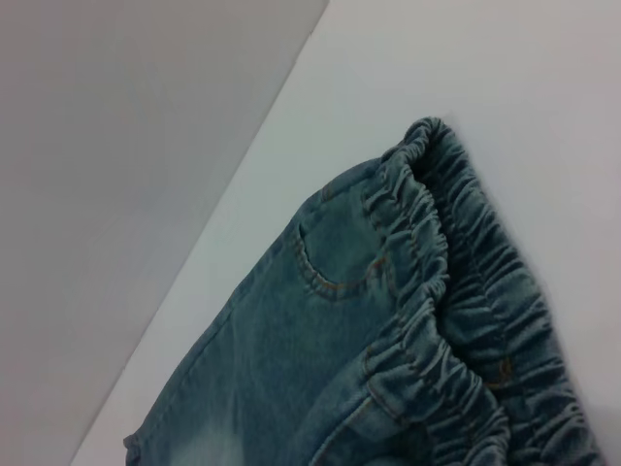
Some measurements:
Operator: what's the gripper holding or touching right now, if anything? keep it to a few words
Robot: nothing, no gripper in view
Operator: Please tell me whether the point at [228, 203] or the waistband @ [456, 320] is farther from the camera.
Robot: point at [228, 203]
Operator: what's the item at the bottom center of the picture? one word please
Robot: jeans
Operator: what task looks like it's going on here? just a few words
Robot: handling or folding clothes
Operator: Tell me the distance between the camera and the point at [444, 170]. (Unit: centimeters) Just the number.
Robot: 26.5
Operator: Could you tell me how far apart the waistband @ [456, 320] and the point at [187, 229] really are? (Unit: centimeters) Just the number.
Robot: 35.9
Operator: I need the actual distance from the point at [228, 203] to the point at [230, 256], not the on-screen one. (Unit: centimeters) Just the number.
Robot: 5.2
